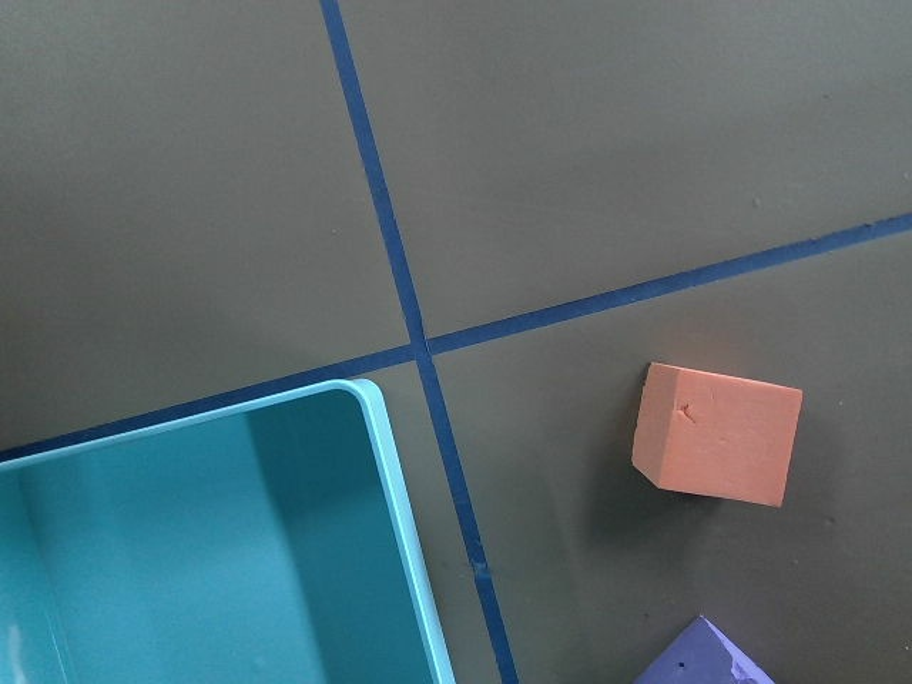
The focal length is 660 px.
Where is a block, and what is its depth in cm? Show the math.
Position in the image: (714, 435)
Edges: (637, 421), (791, 449)
Apparent size = sqrt((791 - 637)**2 + (449 - 421)**2) = 157 px
Actual size ~ 8.0 cm
Distance from the camera = focal length * actual size / apparent size = 660 * 8.0 / 157 = 33.6 cm
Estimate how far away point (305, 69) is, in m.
0.376
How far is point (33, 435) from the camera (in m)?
0.389
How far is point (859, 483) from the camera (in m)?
0.388
